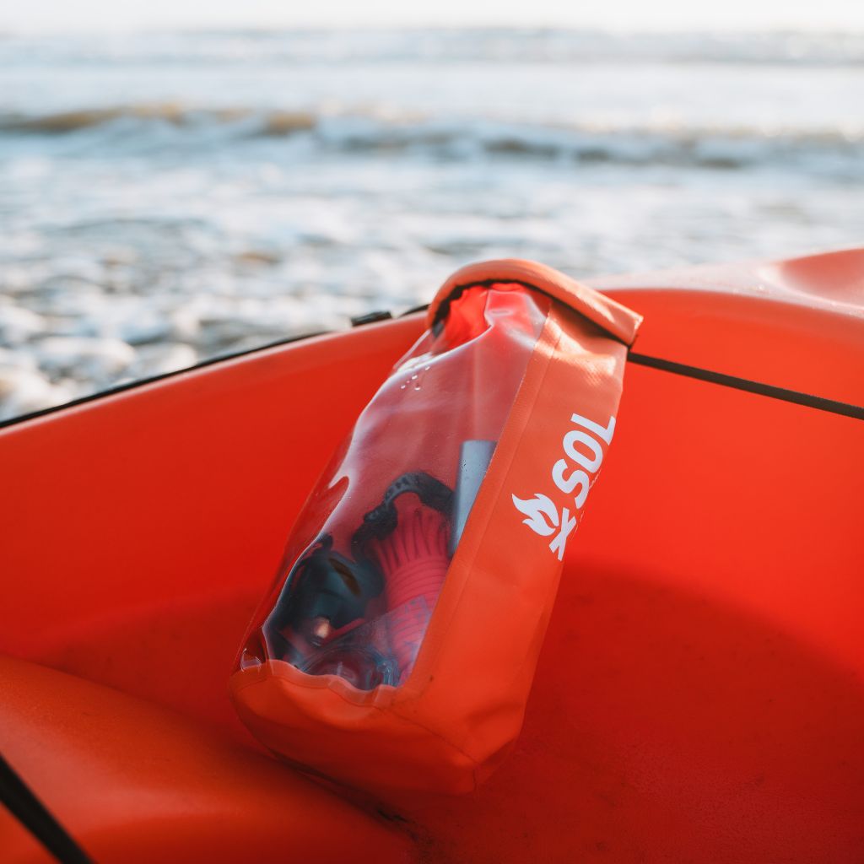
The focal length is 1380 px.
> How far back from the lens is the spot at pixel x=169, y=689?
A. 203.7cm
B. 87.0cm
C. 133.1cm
B
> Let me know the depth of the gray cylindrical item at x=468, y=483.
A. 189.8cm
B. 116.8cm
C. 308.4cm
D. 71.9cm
D
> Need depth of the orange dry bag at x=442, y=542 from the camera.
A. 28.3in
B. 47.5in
A
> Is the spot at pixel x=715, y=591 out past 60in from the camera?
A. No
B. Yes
A
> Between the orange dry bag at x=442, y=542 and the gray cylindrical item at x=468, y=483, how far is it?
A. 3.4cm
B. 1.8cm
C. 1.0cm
A
